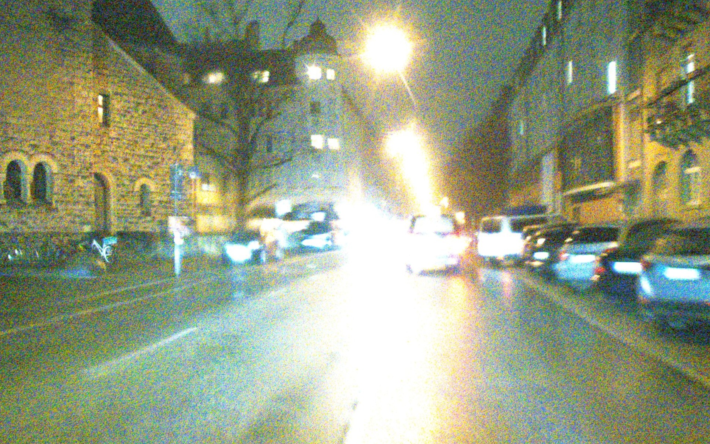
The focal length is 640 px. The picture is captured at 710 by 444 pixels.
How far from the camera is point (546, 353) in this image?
26.3 ft

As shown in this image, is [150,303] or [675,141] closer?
[150,303]

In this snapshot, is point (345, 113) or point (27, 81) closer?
point (27, 81)

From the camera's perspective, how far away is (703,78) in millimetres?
19548

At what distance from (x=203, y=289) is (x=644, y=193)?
2130 centimetres

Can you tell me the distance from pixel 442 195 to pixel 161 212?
26.0 meters

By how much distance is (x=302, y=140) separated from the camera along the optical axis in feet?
222

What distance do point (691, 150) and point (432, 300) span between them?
1468cm

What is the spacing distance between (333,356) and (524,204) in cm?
1946

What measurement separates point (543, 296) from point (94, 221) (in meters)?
19.4

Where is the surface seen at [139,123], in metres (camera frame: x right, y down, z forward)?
(-10.09, -4.35, 29.92)

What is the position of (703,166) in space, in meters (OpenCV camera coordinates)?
(11.93, -1.81, 22.08)

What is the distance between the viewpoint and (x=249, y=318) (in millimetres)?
10891

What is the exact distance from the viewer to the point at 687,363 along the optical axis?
7.50 meters

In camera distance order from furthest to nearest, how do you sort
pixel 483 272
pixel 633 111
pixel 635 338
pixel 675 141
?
pixel 633 111
pixel 483 272
pixel 675 141
pixel 635 338

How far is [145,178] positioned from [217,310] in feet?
65.9

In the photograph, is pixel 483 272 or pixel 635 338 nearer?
pixel 635 338

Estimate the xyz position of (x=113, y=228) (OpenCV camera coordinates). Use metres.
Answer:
(-10.82, 0.28, 28.67)

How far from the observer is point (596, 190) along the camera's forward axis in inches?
1485

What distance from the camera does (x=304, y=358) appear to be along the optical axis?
7.62 meters

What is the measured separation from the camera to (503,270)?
25198 millimetres

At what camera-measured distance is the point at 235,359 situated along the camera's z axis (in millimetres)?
7548

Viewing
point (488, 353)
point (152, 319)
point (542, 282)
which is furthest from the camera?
point (542, 282)
